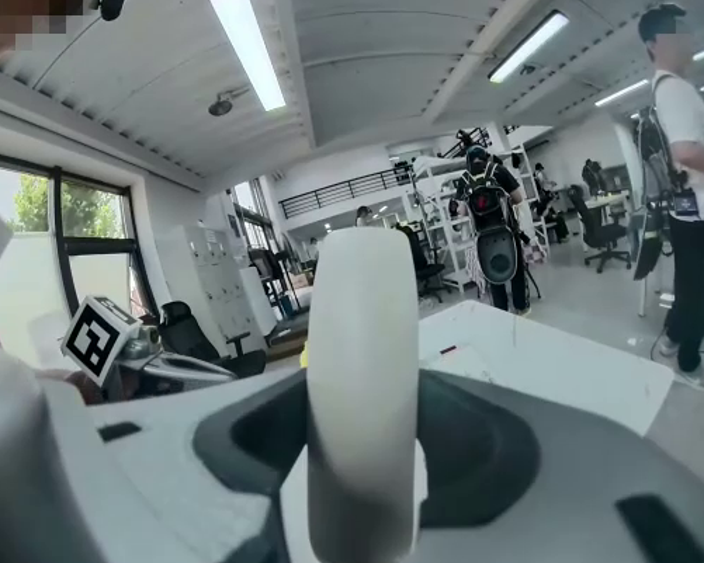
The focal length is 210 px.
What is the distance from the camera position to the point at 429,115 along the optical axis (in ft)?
8.739

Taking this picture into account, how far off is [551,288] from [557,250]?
1713 millimetres

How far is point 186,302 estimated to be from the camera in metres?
1.892

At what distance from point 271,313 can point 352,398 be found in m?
3.530

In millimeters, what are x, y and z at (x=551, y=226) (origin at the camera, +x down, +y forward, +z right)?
(-1031, 3055, 3870)

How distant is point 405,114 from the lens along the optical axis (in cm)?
271.7

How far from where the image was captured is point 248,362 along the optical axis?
1.644m

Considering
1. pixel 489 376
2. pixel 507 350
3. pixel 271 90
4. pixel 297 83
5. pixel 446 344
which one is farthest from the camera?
pixel 297 83

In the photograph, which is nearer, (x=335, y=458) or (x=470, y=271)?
(x=335, y=458)

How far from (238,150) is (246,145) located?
156 mm

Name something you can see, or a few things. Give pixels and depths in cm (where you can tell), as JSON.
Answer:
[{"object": "window", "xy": [27, 211]}, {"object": "handset", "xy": [363, 402], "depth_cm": 7.7}]

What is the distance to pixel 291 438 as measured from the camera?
76 millimetres

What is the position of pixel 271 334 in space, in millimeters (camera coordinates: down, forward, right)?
(818, 3136, -1224)

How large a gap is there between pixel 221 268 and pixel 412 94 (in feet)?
11.064

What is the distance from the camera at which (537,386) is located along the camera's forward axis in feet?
0.960

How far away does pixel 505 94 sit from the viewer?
2331 millimetres

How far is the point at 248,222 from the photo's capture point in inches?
170.70

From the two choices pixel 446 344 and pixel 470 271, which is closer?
pixel 446 344
